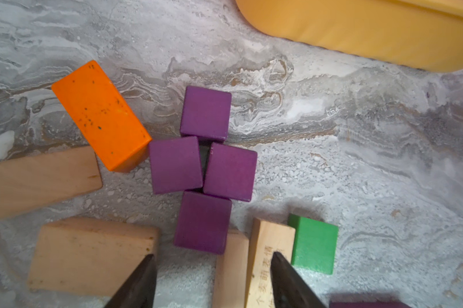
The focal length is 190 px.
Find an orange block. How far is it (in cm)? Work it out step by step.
Position in the image: (101, 114)
Edge pixels: (82, 133), (126, 102)
Span in pixels = sqrt((126 - 82)^2 + (133 - 102)^2) = 54 px
Actual span ≈ 3.0 cm
Distance from the camera = focal length * actual span / span in pixels = 190 * 3.0 / 54 = 10.6 cm
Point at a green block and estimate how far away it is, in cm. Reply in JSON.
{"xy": [314, 243], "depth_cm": 13.0}
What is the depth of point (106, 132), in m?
0.11
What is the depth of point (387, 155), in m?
0.16
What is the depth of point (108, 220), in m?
0.13
